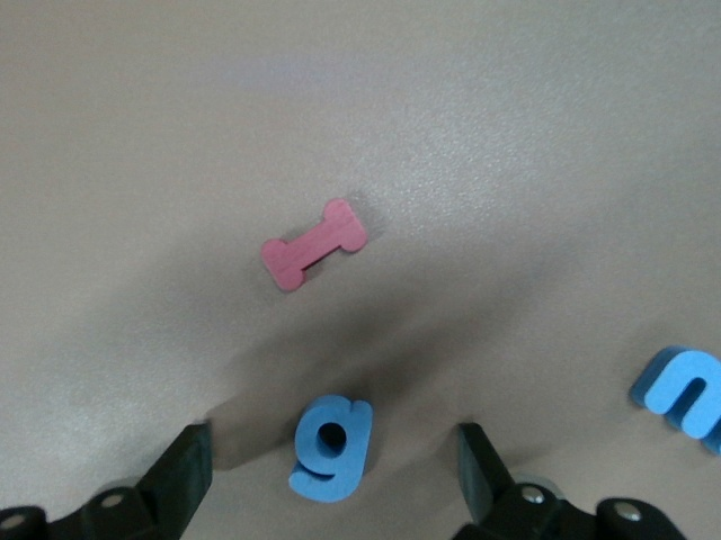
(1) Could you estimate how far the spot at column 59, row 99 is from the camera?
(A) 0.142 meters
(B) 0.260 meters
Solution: (A)
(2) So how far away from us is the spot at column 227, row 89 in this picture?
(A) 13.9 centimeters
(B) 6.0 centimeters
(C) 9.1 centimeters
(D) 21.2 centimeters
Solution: (A)
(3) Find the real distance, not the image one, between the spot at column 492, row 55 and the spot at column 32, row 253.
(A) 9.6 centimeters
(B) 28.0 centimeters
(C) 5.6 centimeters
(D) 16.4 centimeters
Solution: (D)
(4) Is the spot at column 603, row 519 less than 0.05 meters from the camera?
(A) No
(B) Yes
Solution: (A)
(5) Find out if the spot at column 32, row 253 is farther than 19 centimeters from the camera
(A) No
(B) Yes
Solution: (A)
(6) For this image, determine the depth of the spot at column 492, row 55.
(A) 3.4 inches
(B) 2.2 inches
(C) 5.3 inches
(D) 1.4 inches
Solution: (C)
